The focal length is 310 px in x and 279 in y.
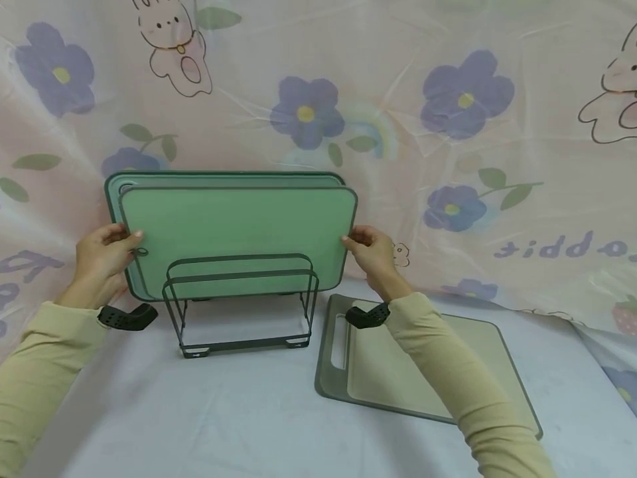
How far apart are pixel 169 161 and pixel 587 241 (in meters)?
0.78

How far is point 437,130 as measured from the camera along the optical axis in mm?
458

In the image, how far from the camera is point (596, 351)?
2.171ft

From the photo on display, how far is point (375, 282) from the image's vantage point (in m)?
0.45

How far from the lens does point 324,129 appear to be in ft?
1.62

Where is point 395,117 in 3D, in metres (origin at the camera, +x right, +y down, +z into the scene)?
(0.112, -0.198, 0.460)

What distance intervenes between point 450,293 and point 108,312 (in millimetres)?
672

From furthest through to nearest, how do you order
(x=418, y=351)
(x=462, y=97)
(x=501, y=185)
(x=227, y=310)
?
1. (x=227, y=310)
2. (x=501, y=185)
3. (x=462, y=97)
4. (x=418, y=351)

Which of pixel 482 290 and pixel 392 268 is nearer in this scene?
pixel 392 268

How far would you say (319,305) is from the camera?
69.4 cm

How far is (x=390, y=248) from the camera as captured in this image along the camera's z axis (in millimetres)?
485

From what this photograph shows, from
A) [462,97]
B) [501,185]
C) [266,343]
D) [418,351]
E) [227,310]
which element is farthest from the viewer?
[227,310]

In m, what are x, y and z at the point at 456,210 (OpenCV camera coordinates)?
(0.240, -0.054, 0.555)

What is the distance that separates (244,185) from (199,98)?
0.556ft

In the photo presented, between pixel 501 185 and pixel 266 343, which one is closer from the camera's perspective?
pixel 501 185

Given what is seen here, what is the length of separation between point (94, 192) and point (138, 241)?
0.462ft

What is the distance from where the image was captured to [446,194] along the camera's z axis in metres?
0.53

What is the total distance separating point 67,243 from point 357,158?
1.547 feet

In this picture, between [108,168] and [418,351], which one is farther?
[108,168]

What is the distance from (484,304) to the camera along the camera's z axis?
747 millimetres

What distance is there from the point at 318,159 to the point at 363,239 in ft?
0.56

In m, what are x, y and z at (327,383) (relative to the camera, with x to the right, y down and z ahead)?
(0.015, 0.274, 0.532)

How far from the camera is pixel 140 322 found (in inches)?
14.37
